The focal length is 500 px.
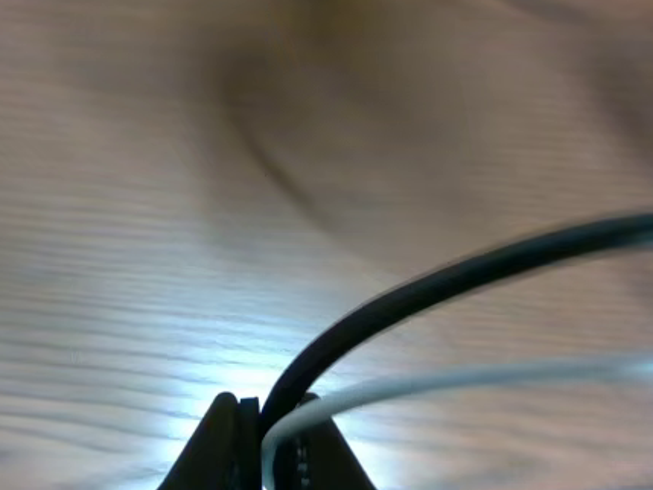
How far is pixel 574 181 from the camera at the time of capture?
20.7cm

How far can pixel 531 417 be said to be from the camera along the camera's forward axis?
0.216m

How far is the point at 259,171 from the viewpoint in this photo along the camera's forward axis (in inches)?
7.32

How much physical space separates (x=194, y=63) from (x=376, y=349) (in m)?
0.130

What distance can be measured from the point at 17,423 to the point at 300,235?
135 millimetres

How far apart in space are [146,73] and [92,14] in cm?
2.8

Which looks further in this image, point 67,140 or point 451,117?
point 451,117

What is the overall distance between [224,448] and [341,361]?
5.21 inches

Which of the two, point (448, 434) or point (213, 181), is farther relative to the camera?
point (448, 434)

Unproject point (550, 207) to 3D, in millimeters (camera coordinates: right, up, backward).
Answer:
(87, 15, -206)

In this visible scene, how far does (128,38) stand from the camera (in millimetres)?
172

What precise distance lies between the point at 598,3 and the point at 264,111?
0.134m

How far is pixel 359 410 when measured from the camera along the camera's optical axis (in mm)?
203

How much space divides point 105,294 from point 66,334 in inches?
0.88

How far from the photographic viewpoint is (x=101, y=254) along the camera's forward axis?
0.590 ft

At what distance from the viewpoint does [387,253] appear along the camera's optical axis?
198mm

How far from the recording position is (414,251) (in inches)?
7.85

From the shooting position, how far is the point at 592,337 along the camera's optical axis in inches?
8.52

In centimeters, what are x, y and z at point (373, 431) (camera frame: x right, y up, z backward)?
(1.9, -7.7, -20.6)

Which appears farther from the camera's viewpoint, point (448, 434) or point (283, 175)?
point (448, 434)

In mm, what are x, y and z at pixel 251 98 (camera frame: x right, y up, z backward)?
(-28, 55, -182)
